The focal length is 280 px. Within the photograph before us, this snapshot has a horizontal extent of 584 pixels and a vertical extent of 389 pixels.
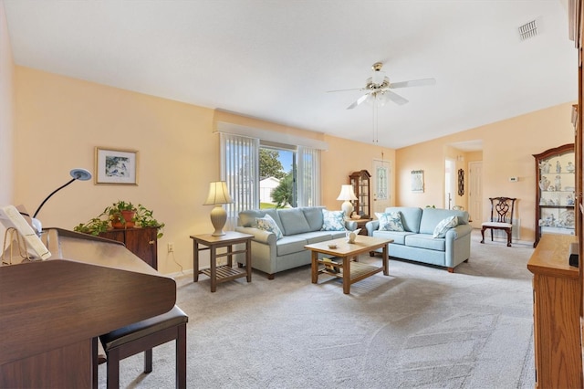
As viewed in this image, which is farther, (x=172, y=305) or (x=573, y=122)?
(x=573, y=122)

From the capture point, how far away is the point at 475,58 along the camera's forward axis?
348cm

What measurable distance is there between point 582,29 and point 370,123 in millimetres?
4821

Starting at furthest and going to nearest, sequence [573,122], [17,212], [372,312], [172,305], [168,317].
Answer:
[372,312]
[573,122]
[168,317]
[172,305]
[17,212]

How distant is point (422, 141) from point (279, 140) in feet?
14.8

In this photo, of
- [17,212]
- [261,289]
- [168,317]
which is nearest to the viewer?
[17,212]

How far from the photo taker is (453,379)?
173 cm

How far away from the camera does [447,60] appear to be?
11.3ft

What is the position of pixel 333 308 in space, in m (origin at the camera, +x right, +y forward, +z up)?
(0.42, 2.80, -1.14)

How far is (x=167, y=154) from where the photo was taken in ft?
12.4

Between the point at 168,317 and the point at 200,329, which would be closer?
the point at 168,317

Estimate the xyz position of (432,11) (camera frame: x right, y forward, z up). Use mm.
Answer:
(1274, 2539, 1664)

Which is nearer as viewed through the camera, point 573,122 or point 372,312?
point 573,122

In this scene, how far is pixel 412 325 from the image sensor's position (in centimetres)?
242

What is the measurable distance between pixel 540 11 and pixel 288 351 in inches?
153

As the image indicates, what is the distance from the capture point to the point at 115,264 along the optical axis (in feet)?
4.07

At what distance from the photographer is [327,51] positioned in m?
2.97

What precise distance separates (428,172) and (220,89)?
6.09 m

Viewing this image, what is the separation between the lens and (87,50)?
2607 millimetres

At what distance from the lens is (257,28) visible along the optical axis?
2520mm

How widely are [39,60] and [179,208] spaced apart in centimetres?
209

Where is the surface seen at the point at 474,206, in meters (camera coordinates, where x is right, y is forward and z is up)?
(5.49, 8.38, -0.37)

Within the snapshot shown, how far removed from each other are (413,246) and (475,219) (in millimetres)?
5278
